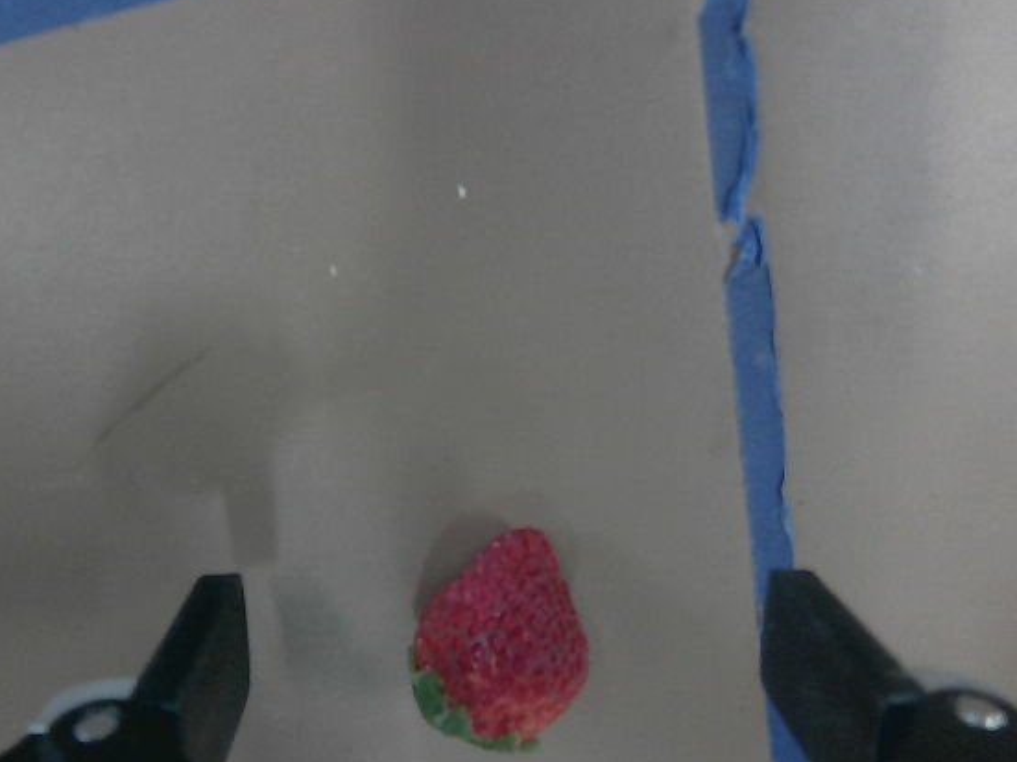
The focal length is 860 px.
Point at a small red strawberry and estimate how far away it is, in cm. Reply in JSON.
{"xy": [502, 642], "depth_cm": 15.1}
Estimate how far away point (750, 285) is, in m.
0.164
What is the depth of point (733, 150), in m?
0.154
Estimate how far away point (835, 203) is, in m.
0.162
